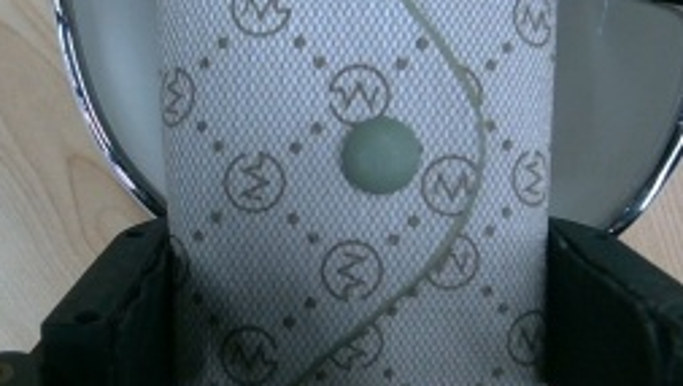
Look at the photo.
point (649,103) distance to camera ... 11.1 cm
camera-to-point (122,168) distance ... 12.2 cm
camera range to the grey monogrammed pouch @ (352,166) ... 8.2 cm
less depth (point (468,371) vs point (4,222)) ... Point (468,371)
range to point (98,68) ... 12.3 cm
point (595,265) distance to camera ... 8.1 cm
